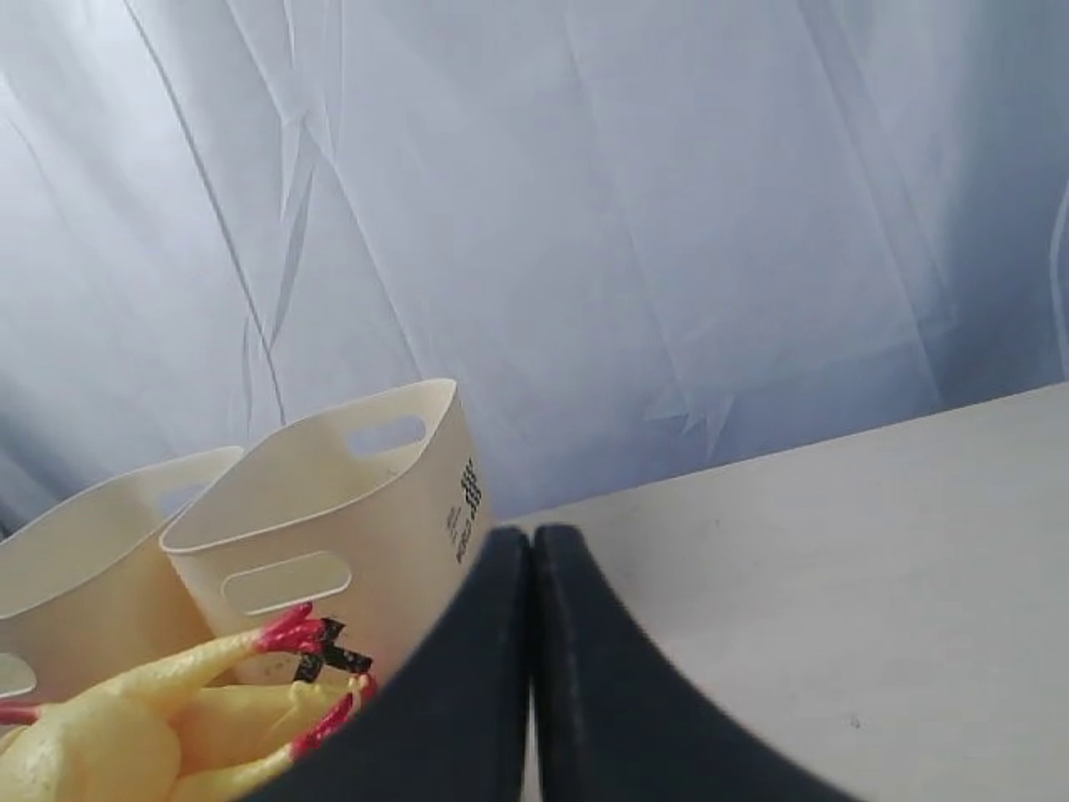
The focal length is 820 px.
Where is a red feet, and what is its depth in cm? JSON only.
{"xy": [294, 634], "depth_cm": 40.5}
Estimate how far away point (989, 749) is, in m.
0.357
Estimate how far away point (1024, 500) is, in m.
0.514
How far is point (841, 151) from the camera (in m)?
0.706
